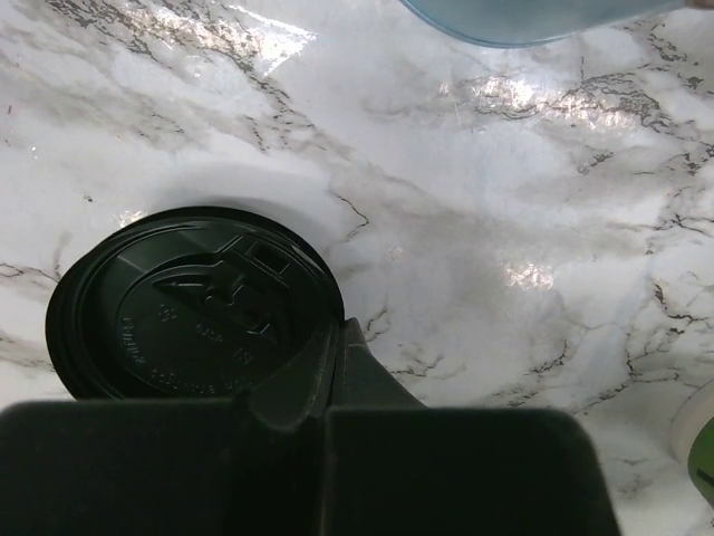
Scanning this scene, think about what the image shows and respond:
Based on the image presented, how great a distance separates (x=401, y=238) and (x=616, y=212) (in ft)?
0.261

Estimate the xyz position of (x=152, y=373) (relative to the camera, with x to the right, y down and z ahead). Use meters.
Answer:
(-0.078, 0.038, 0.163)

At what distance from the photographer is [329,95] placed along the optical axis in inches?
5.37

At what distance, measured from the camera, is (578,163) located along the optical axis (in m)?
0.150

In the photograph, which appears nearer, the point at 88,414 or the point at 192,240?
the point at 88,414

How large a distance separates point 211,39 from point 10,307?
11.9cm

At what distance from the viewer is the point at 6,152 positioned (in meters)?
0.136

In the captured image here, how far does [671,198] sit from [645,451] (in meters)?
0.124

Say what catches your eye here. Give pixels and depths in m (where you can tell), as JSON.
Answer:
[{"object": "marble desk", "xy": [524, 223], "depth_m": 0.157}, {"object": "round black lid", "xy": [191, 303], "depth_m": 0.155}, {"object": "light blue cup", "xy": [536, 17]}]

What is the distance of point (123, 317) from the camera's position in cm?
15.3

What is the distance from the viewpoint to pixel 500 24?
0.129m

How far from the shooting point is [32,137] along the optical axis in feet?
0.444

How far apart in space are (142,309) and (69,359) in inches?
1.18

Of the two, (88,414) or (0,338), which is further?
(0,338)

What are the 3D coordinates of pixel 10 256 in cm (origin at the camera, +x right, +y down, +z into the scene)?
(-12.1, -0.6, 14.9)

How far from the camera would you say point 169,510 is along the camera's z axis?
0.029 metres

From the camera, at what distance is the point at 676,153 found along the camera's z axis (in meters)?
0.151

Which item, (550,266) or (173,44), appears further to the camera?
(550,266)
